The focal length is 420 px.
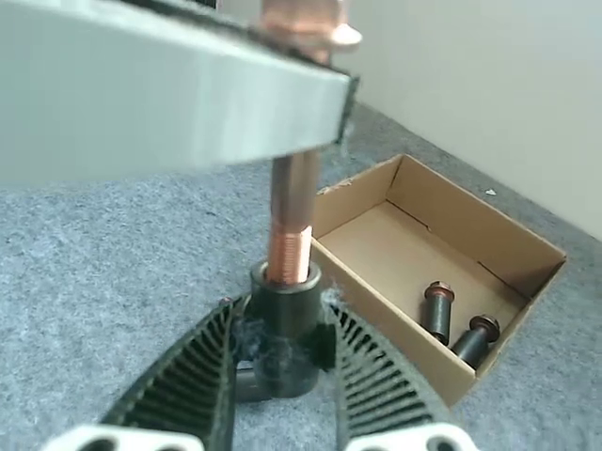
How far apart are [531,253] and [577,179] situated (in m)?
0.153

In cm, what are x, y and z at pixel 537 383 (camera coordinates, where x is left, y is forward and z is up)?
(-14.9, 28.1, -10.4)

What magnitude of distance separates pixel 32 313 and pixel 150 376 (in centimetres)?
21.3

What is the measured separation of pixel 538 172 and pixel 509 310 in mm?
190

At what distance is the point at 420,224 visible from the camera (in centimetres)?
38.5

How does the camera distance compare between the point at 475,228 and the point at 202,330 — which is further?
the point at 475,228

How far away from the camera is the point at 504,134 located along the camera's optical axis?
455 millimetres

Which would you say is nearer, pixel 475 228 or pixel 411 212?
pixel 475 228

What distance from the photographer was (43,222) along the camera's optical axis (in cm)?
30.5

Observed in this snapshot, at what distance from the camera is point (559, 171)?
43.0 centimetres

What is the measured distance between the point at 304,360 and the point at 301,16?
0.079 metres

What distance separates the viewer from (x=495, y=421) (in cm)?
25.5

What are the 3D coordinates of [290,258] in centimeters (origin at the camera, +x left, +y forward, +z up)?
(0.5, 10.0, -0.8)

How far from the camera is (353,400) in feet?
0.275

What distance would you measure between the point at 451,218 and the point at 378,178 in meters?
0.071

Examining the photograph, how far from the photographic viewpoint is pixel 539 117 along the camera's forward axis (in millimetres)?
425

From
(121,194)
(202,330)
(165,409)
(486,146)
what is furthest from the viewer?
(486,146)

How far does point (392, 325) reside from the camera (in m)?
0.243

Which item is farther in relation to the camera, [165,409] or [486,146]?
[486,146]

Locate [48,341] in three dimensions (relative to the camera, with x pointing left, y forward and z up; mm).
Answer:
(148, 239, -65)

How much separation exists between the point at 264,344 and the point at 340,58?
52.8 centimetres

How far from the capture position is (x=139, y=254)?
0.300 meters

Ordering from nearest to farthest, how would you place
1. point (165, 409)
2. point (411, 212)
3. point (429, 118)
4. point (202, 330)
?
1. point (165, 409)
2. point (202, 330)
3. point (411, 212)
4. point (429, 118)
